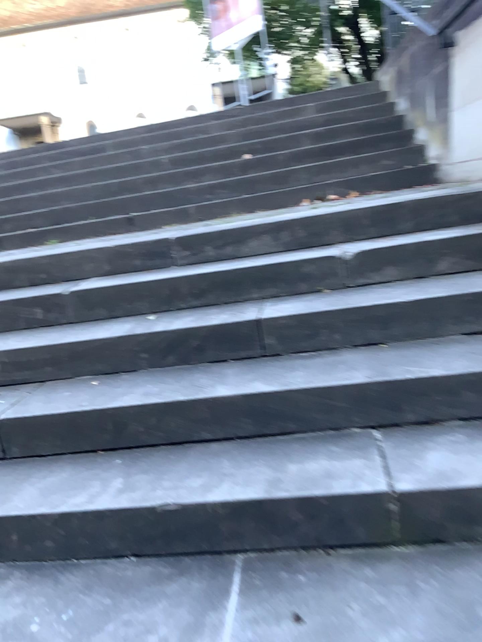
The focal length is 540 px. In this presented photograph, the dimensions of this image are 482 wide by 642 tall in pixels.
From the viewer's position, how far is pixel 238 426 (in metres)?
1.61

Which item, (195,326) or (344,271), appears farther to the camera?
(344,271)

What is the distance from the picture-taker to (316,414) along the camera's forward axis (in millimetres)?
1564

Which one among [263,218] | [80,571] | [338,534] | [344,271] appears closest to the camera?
[338,534]

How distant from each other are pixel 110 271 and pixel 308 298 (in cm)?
103

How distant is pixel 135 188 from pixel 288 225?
101 inches

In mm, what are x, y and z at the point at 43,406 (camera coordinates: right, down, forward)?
(-662, 310, 1800)

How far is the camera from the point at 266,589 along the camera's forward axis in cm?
122

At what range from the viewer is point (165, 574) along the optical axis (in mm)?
1317

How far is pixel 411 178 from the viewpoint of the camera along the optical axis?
3566 mm

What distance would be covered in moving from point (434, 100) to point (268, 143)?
1.45m

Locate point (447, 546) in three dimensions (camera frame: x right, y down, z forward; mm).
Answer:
(483, 544, 1251)

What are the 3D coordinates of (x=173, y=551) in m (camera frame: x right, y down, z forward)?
(-0.17, 0.61, 1.36)

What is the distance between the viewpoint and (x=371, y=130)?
14.8 ft

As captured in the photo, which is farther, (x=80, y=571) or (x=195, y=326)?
(x=195, y=326)

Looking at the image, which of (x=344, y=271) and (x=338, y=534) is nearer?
(x=338, y=534)

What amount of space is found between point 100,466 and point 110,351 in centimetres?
50

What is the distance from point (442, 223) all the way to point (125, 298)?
1.36m

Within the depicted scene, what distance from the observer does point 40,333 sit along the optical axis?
2.19 m

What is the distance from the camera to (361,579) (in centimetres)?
120

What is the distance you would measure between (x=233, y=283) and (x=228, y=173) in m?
2.49

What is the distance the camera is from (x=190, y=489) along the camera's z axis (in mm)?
1395

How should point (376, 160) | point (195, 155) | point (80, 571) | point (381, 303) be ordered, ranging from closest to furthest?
point (80, 571) → point (381, 303) → point (376, 160) → point (195, 155)
